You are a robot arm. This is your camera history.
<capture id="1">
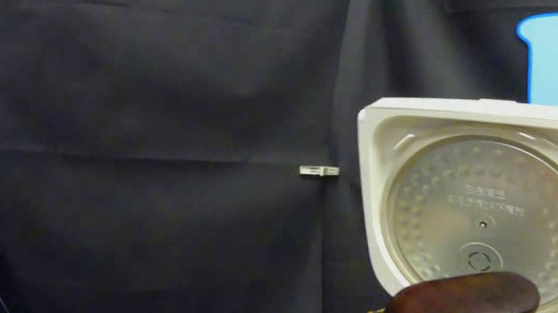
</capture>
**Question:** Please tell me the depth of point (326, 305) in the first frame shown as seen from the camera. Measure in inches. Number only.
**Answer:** 42.9

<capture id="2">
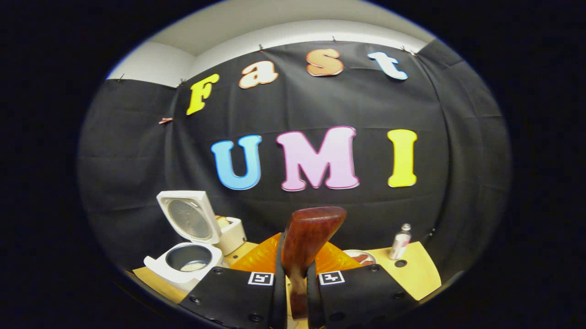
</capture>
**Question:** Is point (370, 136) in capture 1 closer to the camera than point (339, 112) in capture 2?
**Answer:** Yes.

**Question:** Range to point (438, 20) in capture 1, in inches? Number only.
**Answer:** 29.0

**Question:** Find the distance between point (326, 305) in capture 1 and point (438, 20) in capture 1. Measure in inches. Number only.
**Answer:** 43.0

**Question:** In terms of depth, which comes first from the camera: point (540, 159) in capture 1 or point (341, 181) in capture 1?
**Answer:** point (540, 159) in capture 1

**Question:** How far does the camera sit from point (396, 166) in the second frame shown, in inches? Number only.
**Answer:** 22.6

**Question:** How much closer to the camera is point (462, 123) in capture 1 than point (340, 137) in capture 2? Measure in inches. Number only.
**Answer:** 16.2

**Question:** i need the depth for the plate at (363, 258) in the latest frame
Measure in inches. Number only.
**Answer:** 16.8

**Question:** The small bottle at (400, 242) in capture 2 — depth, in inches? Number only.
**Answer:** 14.2

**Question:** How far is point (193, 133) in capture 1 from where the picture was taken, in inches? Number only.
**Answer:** 36.9

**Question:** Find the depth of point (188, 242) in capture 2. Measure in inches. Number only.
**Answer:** 15.6

